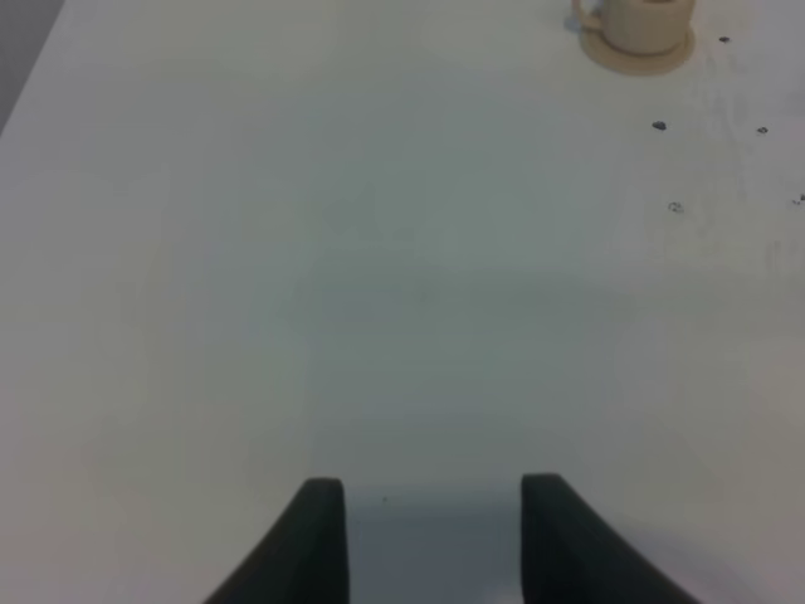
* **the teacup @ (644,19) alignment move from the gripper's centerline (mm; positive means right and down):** [142, -53]
